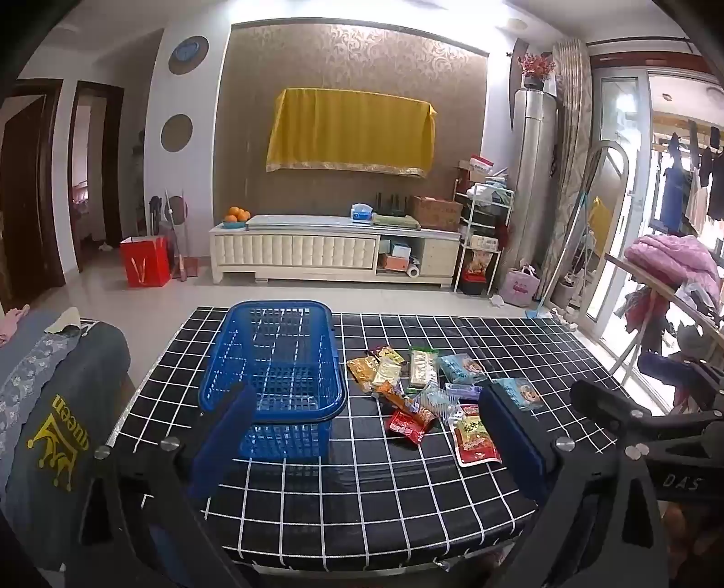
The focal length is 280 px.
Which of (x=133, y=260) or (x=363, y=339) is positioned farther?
(x=133, y=260)

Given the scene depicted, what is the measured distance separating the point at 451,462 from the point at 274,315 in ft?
1.334

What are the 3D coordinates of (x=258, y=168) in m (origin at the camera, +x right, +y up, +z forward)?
(-0.740, 0.908, 1.769)

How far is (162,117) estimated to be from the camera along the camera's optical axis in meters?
1.423

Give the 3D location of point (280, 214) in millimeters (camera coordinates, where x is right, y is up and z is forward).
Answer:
(-600, 590, 1940)

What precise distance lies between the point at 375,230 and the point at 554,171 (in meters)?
1.432

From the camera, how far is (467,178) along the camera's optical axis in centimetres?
174.5

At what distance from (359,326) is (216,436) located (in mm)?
606

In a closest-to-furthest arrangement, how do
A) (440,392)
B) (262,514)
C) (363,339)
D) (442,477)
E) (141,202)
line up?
1. (262,514)
2. (442,477)
3. (440,392)
4. (363,339)
5. (141,202)

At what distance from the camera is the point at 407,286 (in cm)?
192.0

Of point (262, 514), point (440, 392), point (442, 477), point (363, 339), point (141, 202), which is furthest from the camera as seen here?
point (141, 202)

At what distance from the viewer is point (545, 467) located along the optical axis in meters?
0.062

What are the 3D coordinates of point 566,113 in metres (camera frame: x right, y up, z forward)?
(1.447, 1.317, 1.275)

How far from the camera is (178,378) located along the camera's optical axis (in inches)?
17.59

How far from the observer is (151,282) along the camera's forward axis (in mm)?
1608

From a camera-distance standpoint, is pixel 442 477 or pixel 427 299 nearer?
pixel 442 477

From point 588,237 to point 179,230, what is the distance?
3477mm

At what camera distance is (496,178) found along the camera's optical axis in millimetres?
1639

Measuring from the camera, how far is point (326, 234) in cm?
170.0

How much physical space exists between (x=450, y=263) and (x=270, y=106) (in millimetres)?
1706

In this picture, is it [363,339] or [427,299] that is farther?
[427,299]

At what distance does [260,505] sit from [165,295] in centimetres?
176.5

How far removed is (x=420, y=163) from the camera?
1.786 meters
